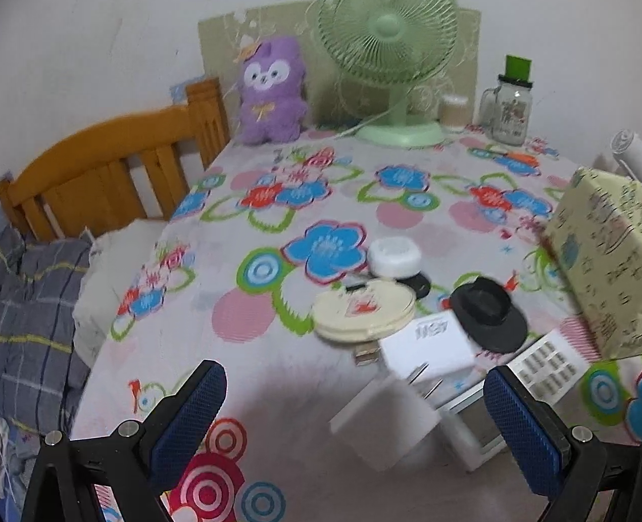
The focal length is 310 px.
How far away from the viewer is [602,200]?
0.553 ft

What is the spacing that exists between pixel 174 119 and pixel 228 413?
0.632 meters

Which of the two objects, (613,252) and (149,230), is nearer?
(613,252)

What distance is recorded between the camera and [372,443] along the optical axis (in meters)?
0.142

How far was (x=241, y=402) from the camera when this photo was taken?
0.622 feet

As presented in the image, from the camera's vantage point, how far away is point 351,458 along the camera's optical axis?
15.5cm

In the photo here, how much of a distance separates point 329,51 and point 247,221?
11.64 inches

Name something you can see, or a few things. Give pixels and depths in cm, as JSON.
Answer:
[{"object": "white charger block", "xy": [386, 423], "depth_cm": 14.4}]

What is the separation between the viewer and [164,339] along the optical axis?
23.7 centimetres

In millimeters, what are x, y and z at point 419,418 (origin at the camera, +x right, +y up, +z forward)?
(50, -82, 141)

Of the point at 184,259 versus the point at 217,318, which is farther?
the point at 184,259

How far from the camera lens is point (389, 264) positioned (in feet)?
0.805

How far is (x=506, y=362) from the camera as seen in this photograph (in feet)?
0.606

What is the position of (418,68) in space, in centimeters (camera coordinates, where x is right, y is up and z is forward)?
(13.9, 29.2, 38.6)

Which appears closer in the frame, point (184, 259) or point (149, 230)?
point (184, 259)

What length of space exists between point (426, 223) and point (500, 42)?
549mm

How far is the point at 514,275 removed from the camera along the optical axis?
24.7 centimetres

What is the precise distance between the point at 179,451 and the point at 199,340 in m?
0.175
